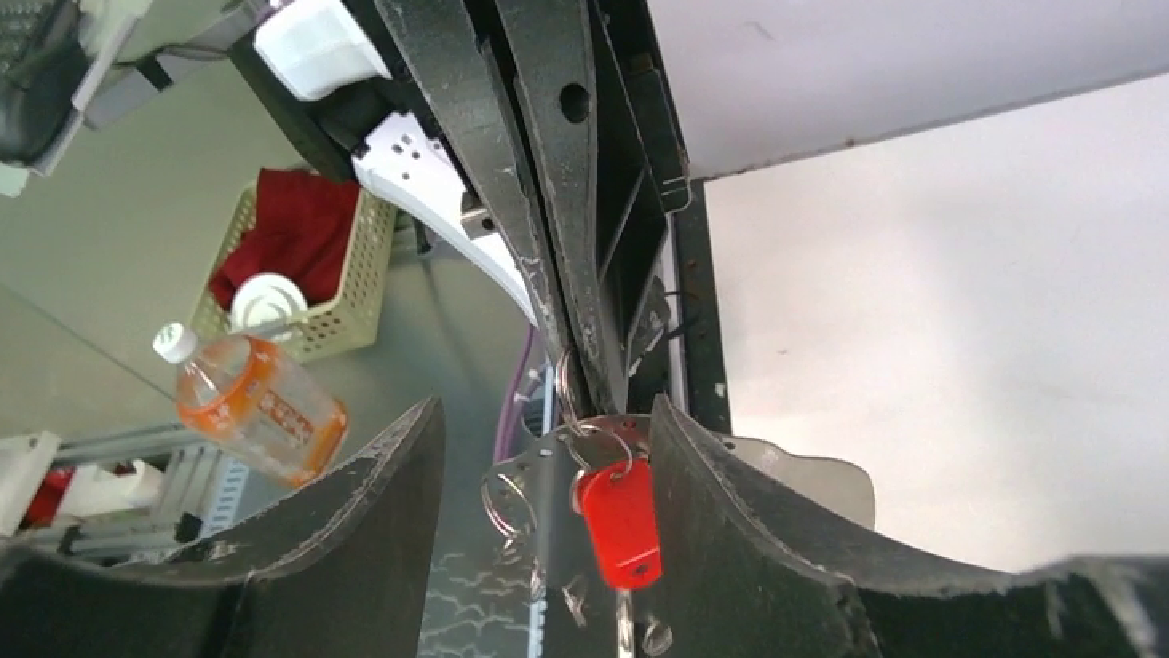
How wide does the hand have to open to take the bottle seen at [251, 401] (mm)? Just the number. 96
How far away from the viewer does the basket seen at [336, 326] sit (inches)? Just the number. 29.1
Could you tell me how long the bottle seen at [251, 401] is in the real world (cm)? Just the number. 19.2
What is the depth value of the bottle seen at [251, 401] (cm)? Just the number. 58.9
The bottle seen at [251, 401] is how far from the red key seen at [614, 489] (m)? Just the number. 0.495
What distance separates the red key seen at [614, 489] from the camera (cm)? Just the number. 17.7
